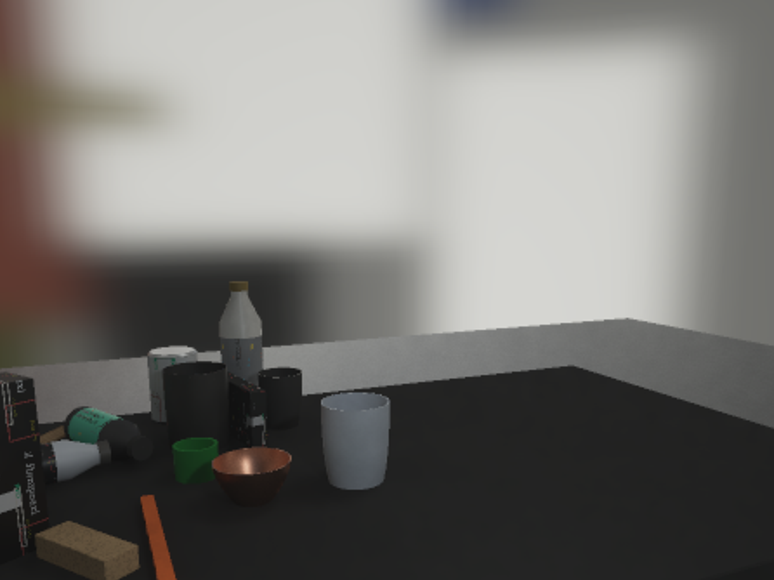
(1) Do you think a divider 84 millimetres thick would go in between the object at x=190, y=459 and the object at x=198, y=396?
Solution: Nope.
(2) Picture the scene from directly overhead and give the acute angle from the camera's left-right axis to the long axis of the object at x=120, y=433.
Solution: 41 deg.
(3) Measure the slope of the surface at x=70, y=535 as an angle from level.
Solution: 1 deg.
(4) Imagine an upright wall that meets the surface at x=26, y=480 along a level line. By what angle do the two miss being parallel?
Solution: 0 deg.
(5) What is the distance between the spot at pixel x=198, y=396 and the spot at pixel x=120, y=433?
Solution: 106 millimetres.
